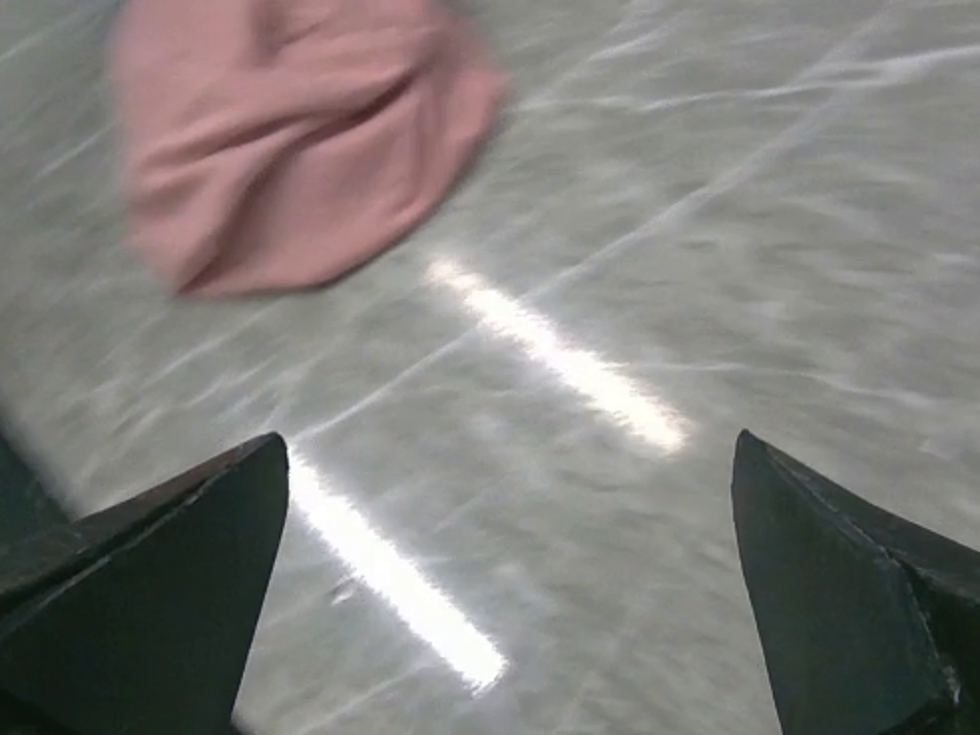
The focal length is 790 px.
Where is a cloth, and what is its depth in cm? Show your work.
Pixel: (307, 98)
Opposite edges: (118, 100), (486, 59)
Span in the image = sqrt((486 - 118)^2 + (100 - 59)^2) = 370 px
Actual span ≈ 20.1 cm
Depth = focal length * actual span / span in the image = 790 * 20.1 / 370 = 42.9 cm
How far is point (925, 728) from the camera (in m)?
0.075
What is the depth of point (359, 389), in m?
0.394
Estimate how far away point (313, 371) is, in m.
0.405
